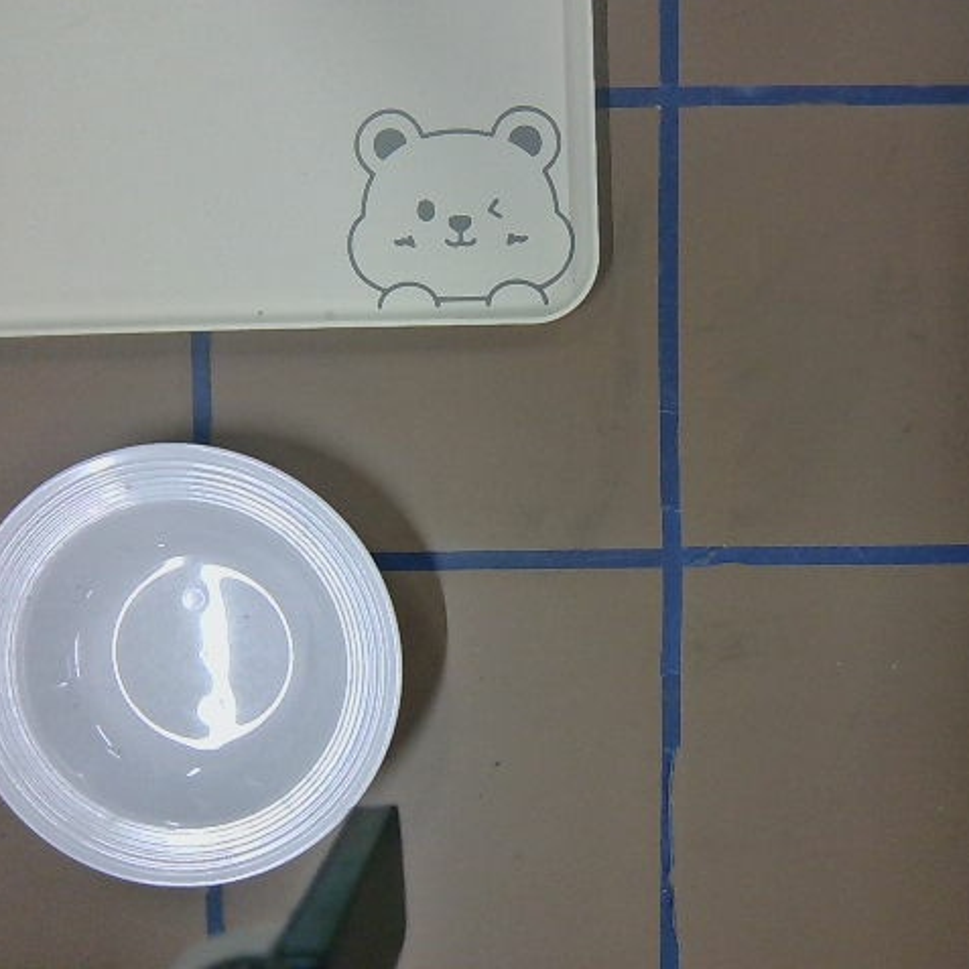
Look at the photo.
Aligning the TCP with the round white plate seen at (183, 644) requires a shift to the left.
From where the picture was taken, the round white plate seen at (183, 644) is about 0.49 m away.
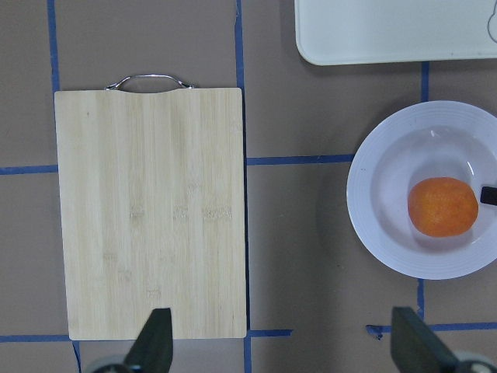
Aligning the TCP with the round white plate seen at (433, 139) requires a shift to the right.
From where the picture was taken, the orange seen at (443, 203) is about 0.41 m away.
